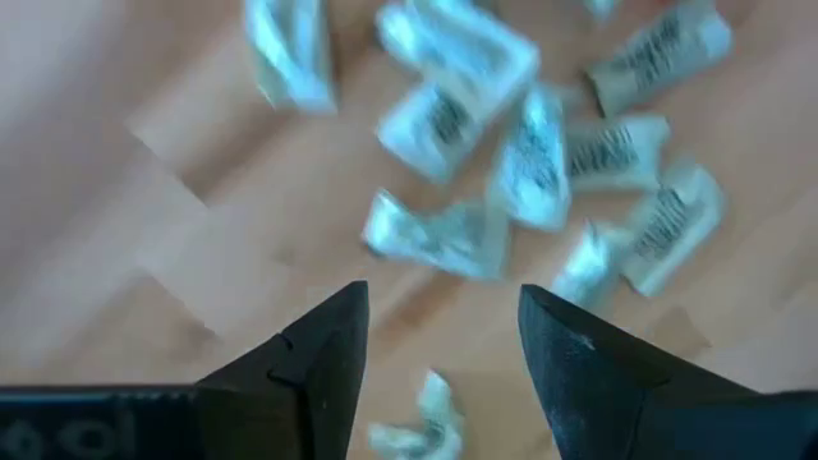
<question>What movement along the gripper's own three axes takes its tips to the packet at (683,44)? Use a full sentence.</question>
<answer>To bring the fingertips to the packet at (683,44), the gripper must move 0.107 meters to the right, 0.072 meters up and 0.099 meters forward.</answer>
